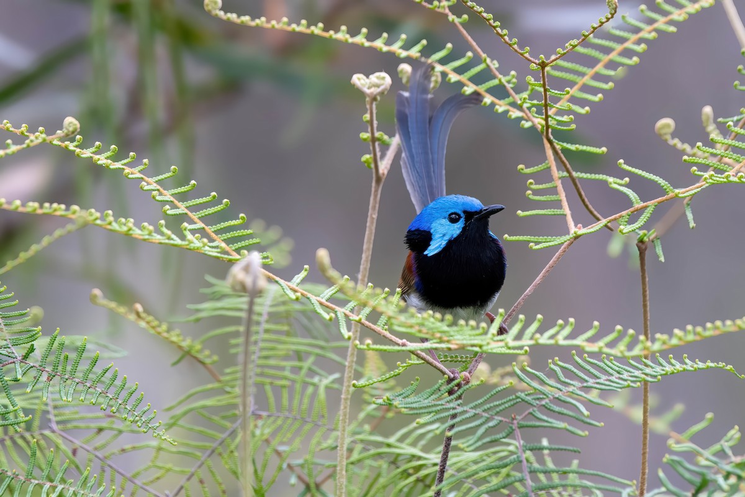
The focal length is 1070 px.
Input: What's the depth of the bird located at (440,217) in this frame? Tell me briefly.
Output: The z-distance from the camera to the bird located at (440,217) is 49.7 cm.
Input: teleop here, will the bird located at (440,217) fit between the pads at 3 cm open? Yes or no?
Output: no
